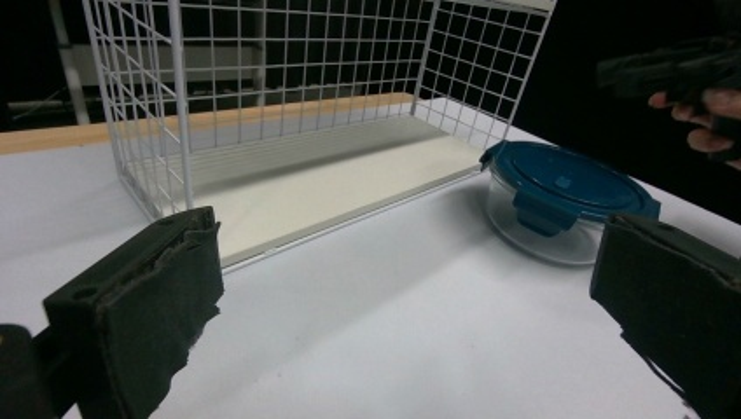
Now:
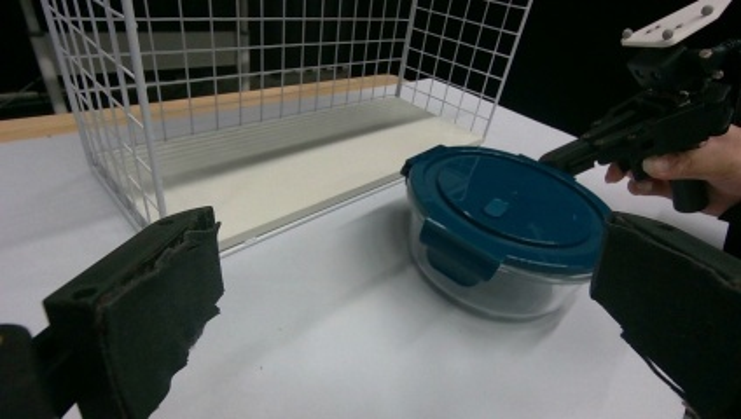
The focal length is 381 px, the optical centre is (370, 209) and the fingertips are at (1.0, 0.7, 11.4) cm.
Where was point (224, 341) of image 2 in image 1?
[243, 349]
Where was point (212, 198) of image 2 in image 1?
[233, 209]
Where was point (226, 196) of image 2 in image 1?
[247, 208]
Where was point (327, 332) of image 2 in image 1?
[344, 342]
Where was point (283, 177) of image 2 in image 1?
[302, 190]
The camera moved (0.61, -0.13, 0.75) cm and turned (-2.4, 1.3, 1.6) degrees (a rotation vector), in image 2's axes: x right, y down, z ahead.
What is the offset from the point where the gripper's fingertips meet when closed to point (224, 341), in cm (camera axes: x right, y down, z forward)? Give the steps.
Match in image 1: (243, 349)
Lens distortion: small
Corrected for the turn = (243, 349) rotated by (2.4, -1.3, -1.6) degrees = (239, 336)
Disparity in x = 239 − 224 = 15 px
Pixels from centre = 239 − 370 = -131 px
Depth = (focal length × move right − pixels from centre × move ahead) / disparity = (381 × 0.61 − (-131) × 0.75) / 15 = (232.41 − (-98.25)) / 15 = 330.66 / 15 = 22.0 cm
Right of the camera = (x − centre x) × depth / focal length = (224 − 370) × 22.0 / 381 = -8.4 cm
Down from the camera = (y − centre y) × depth / focal length = (341 − 209) × 22.0 / 381 = 7.6 cm
Offset = (right, down, depth) − fingertips = (-8.4, 7.6, 22.0) − (1.0, 0.7, 11.4) = (-9.4, 6.9, 10.6) cm
If I closed now, would that point be between the fingertips? no
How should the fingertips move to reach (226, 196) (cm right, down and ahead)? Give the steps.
Match in image 1: (247, 208)
Lens distortion: small
Corrected for the turn = (247, 208) rotated by (2.4, -1.3, -1.6) degrees = (237, 196)
Disparity in x = 237 − 226 = 11 px
Pixels from centre = 237 − 370 = -133 px
Depth = (focal length × move right − pixels from centre × move ahead) / disparity = (381 × 0.61 − (-133) × 0.75) / 11 = (232.41 − (-99.75)) / 11 = 332.16 / 11 = 30.2 cm
Right of the camera = (x − centre x) × depth / focal length = (226 − 370) × 30.2 / 381 = -11.4 cm
Down from the camera = (y − centre y) × depth / focal length = (196 − 209) × 30.2 / 381 = -1.0 cm
Offset = (right, down, depth) − fingertips = (-11.4, -1.0, 30.2) − (1.0, 0.7, 11.4) = (-12.4, -1.7, 18.8) cm
If I closed now, would that point be between the fingertips? no
